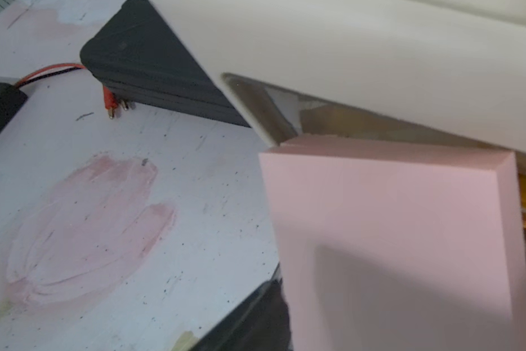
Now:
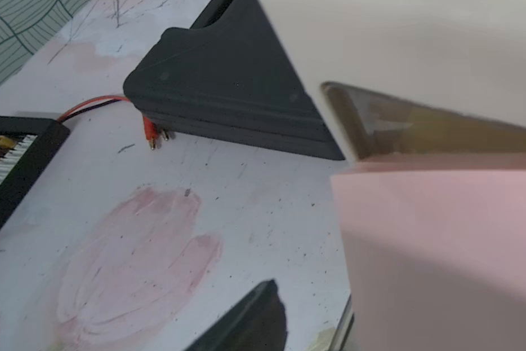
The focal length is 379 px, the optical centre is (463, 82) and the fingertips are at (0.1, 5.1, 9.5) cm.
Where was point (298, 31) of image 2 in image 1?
[191, 27]
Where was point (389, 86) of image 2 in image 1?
[284, 79]
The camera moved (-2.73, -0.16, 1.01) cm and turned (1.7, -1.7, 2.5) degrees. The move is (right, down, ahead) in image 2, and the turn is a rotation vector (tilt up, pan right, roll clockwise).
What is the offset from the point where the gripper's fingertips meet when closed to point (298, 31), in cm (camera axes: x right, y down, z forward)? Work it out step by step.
Same point in image 1: (191, 27)
Lens distortion: small
Without the rotation = (191, 27) rotated by (-1.7, 1.7, -2.5) degrees = (207, 51)
Disparity in x = 207 - 298 = -91 px
Pixels from centre = 207 - 463 = -256 px
Depth = (focal length * move right - pixels from centre * move ahead) / disparity = (379 * (-2.73) - (-256) * 1.01) / (-91) = (-1034.67 - (-258.56)) / (-91) = -776.11 / (-91) = 8.5 cm
Right of the camera = (x - centre x) * depth / focal length = (298 - 463) * 8.5 / 379 = -3.7 cm
Down from the camera = (y - centre y) * depth / focal length = (31 - 82) * 8.5 / 379 = -1.1 cm
Offset = (right, down, depth) - fingertips = (-3.7, -1.1, 8.5) - (0.1, 5.1, 9.5) = (-3.8, -6.2, -1.0) cm
Between the fingers? no
